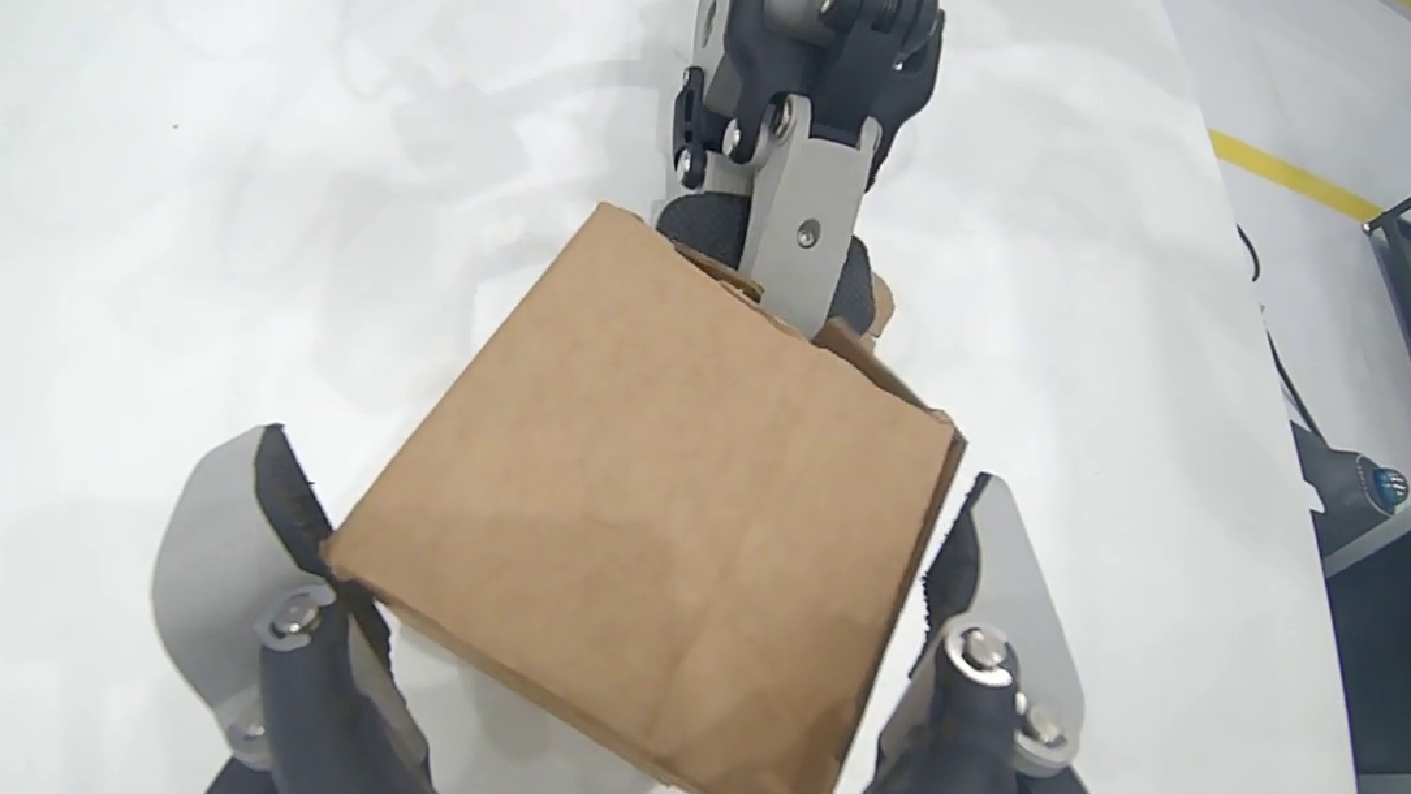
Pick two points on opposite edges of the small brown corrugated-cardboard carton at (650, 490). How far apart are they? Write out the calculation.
Real span ≈ 8.2 cm
Edge pixels: (461, 375), (888, 635)
Span in pixels = √((888 - 461)² + (635 - 375)²) = 500 px
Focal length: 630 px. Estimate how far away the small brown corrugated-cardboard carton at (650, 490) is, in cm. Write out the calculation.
Distance = focal length × real span / span in pixels = 630 × 8.2 / 500 = 10.3 cm
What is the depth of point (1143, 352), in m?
0.261
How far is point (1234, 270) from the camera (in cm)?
30.1
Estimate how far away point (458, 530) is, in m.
0.089
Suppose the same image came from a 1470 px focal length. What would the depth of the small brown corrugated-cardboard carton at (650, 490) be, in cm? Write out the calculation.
Distance = focal length × real span / span in pixels = 1470 × 8.2 / 500 = 24.1 cm
